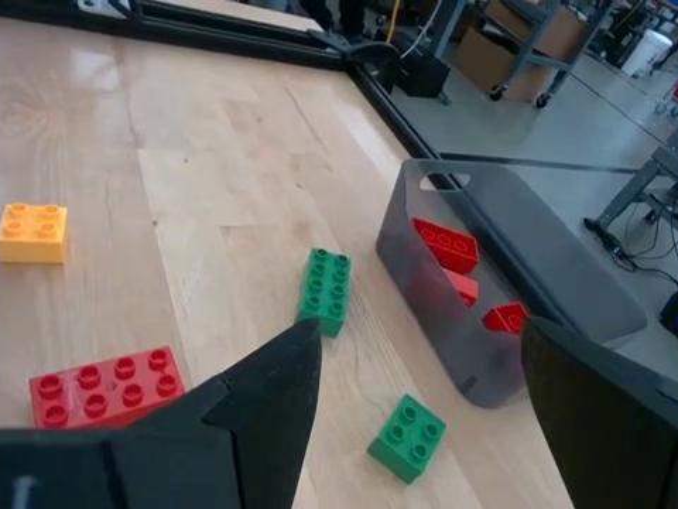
[request] In tool terms, how much left/right and up/down until the tool tip points at the red block at (x=100, y=395)?
[reply] 0.144 m to the left, then 0.085 m down
[request] How far ahead of the fingertips, along the approach axis, is the green block at (x=403, y=447)?
[reply] 0.110 m
[request] Ignoring left-right and up-down, how far ahead of the fingers along the approach axis is the red block at (x=100, y=395)?
[reply] 0.087 m
[request] how far up or down should you move the gripper, in its own frame, to line up on the green block at (x=403, y=447)?
[reply] 0.136 m down
